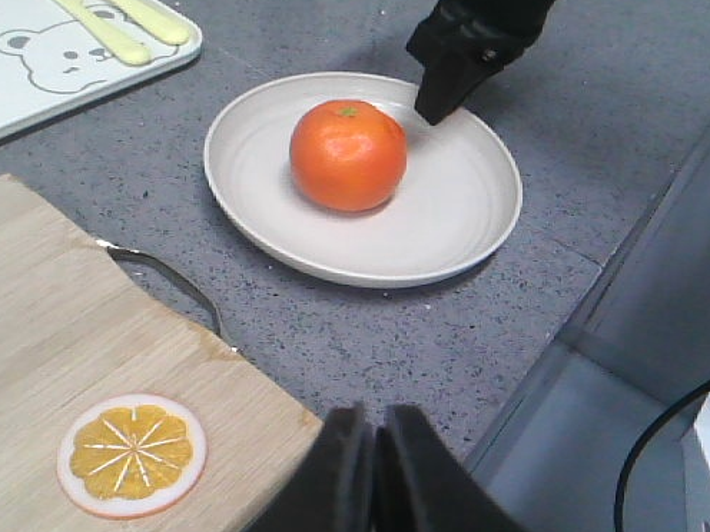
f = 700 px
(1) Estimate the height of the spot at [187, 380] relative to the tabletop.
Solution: 1.8 cm
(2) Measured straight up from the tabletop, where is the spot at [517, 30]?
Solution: 10.0 cm
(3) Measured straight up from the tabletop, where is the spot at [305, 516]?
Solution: 21.4 cm
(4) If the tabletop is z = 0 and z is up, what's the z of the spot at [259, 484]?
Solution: 1.8 cm
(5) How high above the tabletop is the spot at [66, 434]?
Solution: 2.1 cm
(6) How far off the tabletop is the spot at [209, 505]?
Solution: 1.8 cm
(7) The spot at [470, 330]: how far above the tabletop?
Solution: 0.0 cm
